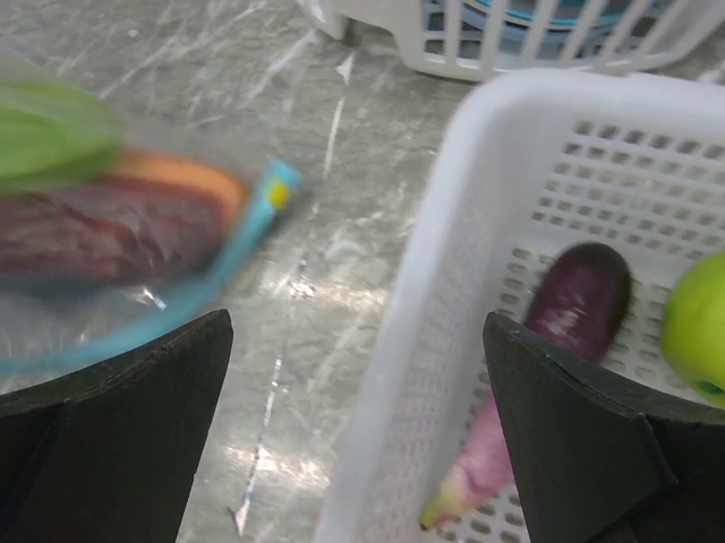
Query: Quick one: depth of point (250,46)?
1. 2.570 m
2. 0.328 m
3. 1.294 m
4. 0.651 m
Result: 2
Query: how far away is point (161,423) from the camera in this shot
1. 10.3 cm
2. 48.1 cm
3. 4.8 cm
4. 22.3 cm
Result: 1
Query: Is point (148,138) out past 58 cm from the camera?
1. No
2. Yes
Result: 1
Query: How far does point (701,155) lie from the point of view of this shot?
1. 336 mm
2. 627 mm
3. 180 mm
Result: 3
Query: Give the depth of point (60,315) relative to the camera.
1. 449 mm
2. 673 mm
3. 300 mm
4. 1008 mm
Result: 3
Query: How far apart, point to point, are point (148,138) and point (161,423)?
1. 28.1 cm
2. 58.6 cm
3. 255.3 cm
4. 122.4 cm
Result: 1
